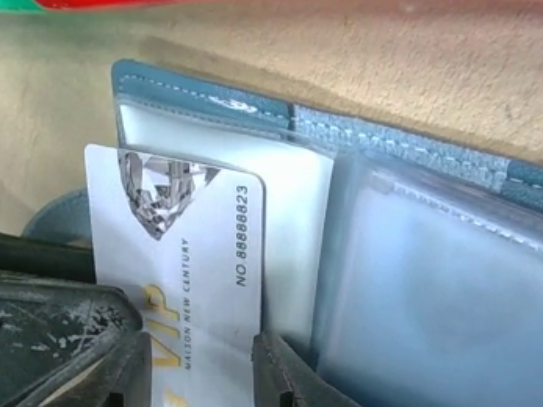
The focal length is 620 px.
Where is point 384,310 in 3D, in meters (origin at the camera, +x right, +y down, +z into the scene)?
(0.022, 0.021, 0.120)

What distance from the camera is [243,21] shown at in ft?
0.457

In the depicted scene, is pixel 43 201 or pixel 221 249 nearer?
pixel 221 249

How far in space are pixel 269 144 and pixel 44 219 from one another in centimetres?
8.4

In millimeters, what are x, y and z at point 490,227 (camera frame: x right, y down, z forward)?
(35, 4, 103)

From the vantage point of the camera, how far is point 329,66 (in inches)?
4.95

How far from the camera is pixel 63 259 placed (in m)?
0.171

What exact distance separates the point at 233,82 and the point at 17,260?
0.265 ft

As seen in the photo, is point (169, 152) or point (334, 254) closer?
point (334, 254)

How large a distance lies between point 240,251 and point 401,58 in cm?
5.5

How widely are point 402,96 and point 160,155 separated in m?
0.061

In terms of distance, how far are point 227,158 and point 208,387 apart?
6.4cm

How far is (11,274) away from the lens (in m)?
0.158

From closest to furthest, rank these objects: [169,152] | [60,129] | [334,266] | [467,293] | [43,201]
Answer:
1. [467,293]
2. [334,266]
3. [169,152]
4. [60,129]
5. [43,201]

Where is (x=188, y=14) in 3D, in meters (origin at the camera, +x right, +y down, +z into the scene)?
(-0.020, -0.044, 0.151)

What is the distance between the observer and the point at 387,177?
0.374ft

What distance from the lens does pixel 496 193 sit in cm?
10.4

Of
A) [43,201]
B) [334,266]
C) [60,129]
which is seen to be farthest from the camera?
[43,201]

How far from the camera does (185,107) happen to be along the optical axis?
14.8 cm

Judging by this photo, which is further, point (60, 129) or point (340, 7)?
point (60, 129)

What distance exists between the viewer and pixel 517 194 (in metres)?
0.101

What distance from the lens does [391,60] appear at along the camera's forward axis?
11.6cm

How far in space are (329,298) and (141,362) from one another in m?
0.042
